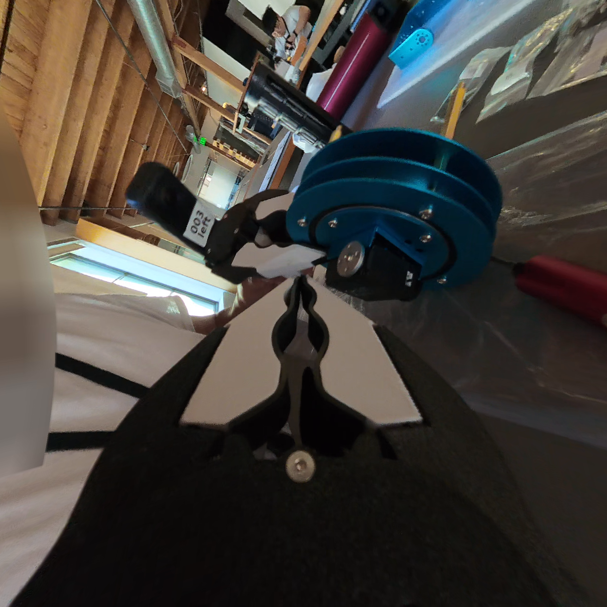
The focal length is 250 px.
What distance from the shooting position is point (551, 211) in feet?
0.450

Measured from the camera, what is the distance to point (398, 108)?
1.089 feet

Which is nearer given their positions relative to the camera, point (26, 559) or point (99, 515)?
point (99, 515)

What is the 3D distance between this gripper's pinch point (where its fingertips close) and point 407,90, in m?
0.341

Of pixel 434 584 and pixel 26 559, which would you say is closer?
pixel 434 584

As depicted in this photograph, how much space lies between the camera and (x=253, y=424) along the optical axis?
0.220ft

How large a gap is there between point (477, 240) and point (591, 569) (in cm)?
12.9

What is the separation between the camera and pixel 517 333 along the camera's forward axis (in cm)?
13.3

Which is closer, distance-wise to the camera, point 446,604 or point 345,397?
point 446,604

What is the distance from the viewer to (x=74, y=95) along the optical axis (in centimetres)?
358.2

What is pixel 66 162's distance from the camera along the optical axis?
149.30 inches

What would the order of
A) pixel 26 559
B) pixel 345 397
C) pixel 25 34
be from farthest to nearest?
pixel 25 34 > pixel 26 559 > pixel 345 397

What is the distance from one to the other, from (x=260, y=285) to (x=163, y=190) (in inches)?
5.00

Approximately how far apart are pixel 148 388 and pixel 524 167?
379 mm

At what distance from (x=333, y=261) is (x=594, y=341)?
0.409 feet

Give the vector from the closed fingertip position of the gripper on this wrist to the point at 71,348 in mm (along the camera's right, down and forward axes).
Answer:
(-253, 64, 126)

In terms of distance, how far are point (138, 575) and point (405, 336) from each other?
188mm

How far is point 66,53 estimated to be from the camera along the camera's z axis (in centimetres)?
308.7

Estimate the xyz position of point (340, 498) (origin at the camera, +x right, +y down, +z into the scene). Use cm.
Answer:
(0.7, 3.6, 4.7)

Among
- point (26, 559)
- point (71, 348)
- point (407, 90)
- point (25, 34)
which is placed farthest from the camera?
point (25, 34)

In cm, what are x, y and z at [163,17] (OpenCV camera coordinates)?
(-239.6, -490.3, 437.1)

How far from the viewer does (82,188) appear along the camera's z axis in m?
4.341

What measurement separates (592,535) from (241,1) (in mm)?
7806

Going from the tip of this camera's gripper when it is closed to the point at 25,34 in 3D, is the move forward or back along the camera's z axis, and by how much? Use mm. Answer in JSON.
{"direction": "forward", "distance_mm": 2659}

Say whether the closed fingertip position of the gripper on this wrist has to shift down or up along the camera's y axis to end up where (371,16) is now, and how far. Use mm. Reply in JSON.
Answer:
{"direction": "up", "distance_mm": 446}

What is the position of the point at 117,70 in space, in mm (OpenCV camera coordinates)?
(-2895, -3640, 3970)

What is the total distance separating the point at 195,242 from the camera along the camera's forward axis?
0.266m
